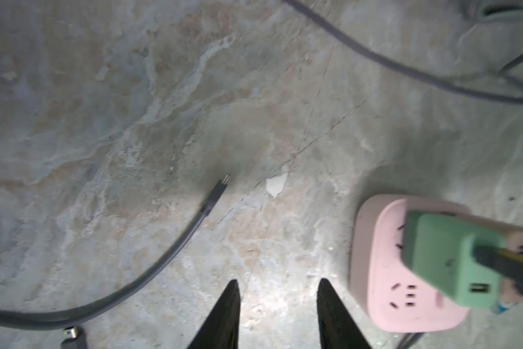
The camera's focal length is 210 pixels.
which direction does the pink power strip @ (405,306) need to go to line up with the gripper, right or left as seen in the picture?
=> Left.
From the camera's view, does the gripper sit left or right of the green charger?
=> Left.
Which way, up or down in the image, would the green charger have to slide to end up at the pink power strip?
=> Down.
